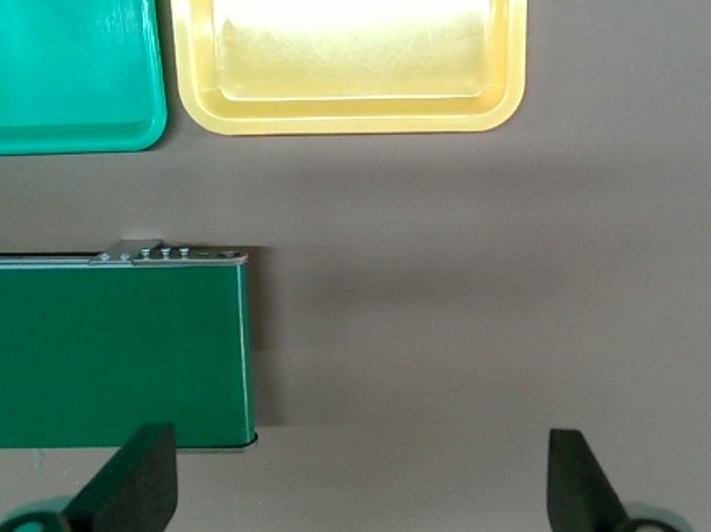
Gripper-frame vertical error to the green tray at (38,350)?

8.1cm down

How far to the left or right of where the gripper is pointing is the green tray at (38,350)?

26.8cm to the left

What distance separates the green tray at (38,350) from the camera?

about 47.9cm

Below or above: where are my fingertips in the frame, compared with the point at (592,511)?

above

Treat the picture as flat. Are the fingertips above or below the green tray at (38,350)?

below

